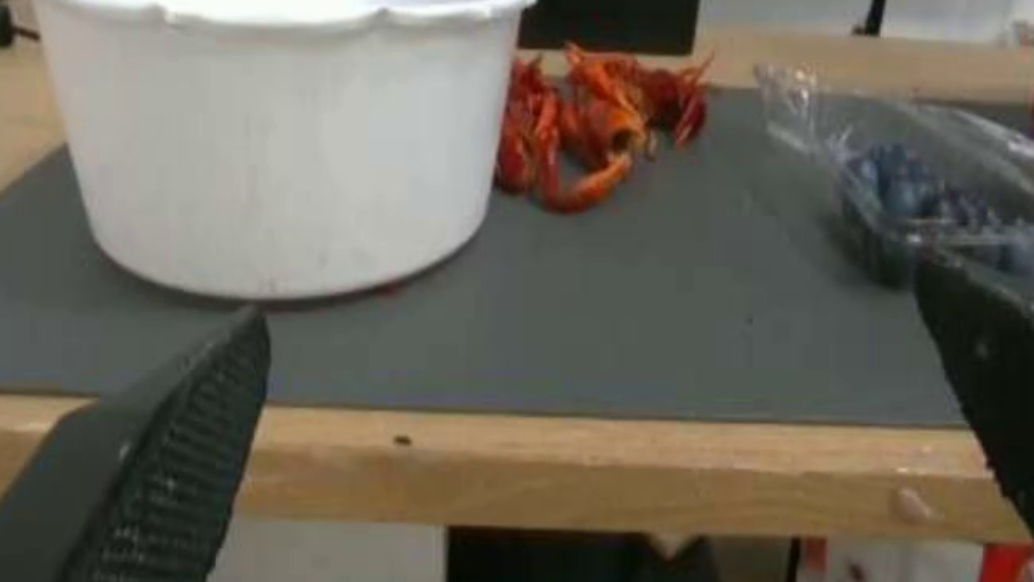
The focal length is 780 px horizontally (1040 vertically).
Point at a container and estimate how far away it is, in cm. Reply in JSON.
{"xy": [280, 98], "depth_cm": 27.6}
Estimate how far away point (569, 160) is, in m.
0.472
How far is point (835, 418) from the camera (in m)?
0.275
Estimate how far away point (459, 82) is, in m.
0.314
